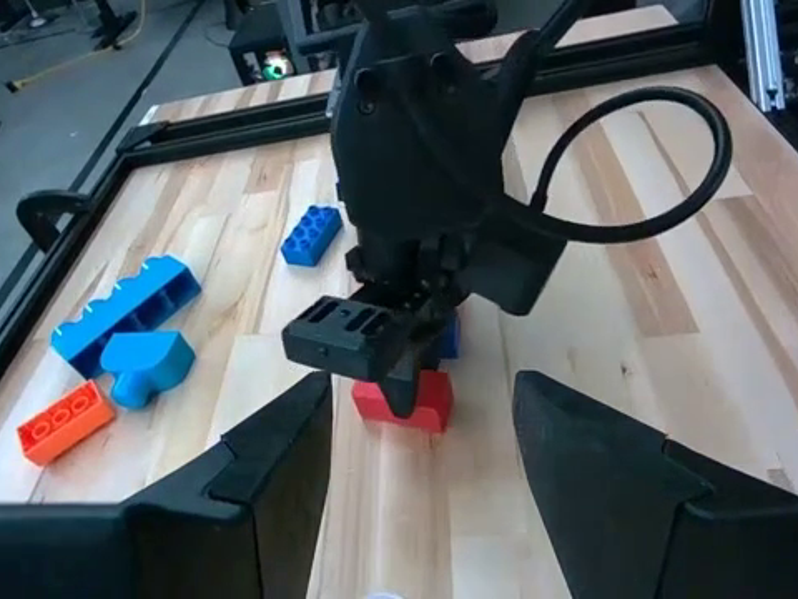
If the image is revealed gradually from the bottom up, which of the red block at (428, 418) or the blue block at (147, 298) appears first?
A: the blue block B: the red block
B

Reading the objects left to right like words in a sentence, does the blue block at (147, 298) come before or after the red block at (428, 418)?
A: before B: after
A

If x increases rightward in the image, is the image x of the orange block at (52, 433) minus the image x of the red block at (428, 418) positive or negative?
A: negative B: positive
A

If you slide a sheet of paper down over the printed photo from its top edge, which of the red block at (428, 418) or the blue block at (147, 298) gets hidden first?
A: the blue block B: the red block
A

